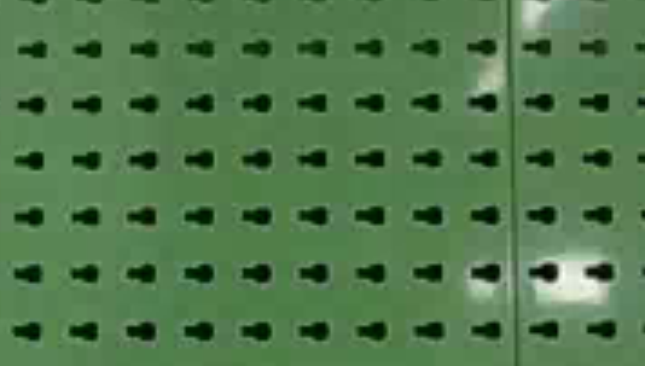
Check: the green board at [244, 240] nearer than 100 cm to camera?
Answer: Yep.
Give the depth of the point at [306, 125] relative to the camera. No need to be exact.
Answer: 69 cm.
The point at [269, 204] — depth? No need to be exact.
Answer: 68 cm from the camera.
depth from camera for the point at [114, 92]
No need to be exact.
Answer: 69 cm.
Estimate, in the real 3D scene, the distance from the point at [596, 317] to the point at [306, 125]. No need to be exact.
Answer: It comes to 30 cm.
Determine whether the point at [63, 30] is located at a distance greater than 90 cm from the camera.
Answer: Nope.
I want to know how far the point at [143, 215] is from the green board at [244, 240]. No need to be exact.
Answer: approx 10 cm
